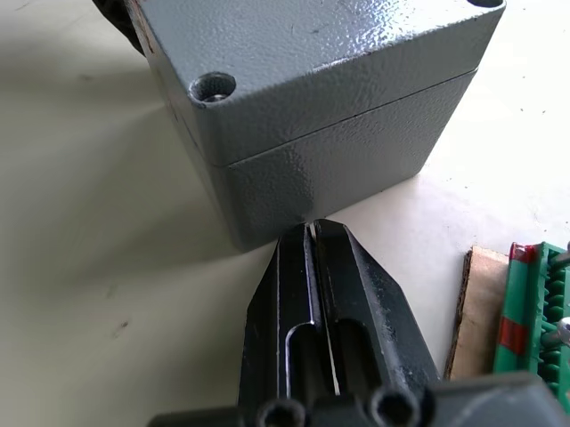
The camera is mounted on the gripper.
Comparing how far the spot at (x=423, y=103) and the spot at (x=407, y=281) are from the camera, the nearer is the spot at (x=423, y=103).
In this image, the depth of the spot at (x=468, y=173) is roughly 12 cm.
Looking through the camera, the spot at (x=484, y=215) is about 11 cm away.
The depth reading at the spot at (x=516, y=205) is 11 cm.
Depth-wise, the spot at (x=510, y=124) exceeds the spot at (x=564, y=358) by 6 cm.
